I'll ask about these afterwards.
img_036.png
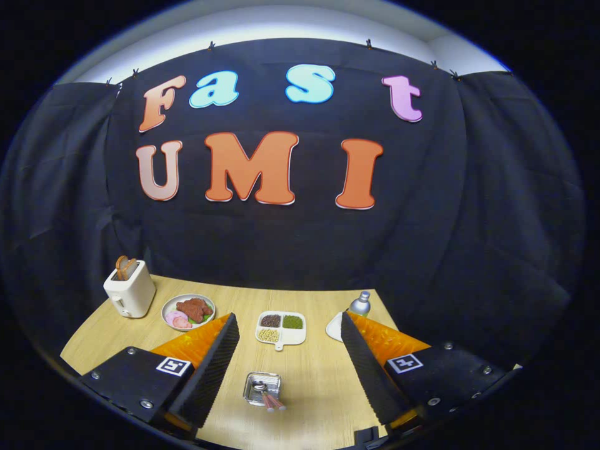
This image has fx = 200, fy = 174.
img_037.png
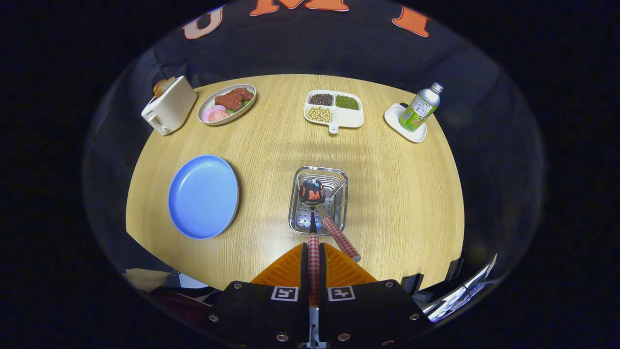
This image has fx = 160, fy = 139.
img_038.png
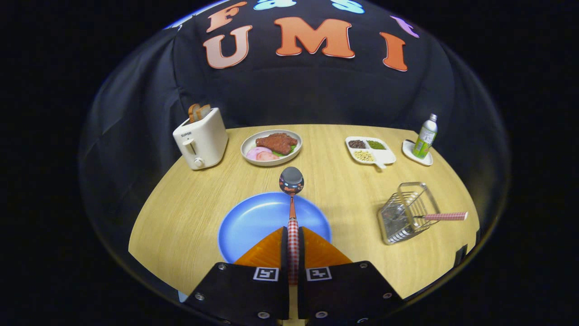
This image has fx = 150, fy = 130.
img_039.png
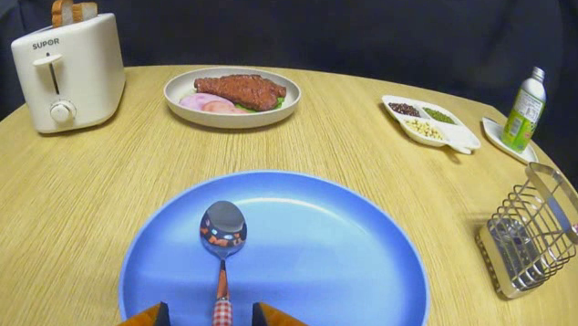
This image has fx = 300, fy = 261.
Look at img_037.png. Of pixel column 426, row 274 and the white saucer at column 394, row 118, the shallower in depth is pixel column 426, row 274.
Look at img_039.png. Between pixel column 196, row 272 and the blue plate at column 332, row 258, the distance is 100 mm.
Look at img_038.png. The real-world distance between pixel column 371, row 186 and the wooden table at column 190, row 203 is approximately 459 mm.
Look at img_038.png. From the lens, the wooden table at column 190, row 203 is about 308 mm away.
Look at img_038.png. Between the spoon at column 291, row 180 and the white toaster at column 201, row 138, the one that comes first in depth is the spoon.
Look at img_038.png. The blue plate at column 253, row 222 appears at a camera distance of 266 mm.
